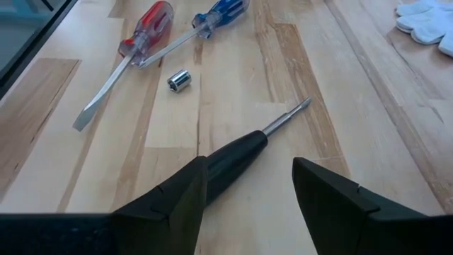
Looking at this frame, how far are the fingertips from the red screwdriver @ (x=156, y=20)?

0.238 m

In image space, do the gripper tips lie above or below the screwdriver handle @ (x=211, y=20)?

below

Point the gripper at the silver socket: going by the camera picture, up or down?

up

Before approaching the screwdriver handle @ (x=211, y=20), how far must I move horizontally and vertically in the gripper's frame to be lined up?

0.034 m left / 0.081 m up

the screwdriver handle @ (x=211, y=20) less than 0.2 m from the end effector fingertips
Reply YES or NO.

NO

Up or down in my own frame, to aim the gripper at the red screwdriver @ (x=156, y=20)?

up

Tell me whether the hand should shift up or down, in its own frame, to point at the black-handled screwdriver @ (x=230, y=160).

down

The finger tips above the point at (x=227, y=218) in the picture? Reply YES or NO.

YES

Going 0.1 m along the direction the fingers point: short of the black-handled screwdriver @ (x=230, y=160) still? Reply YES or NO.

NO

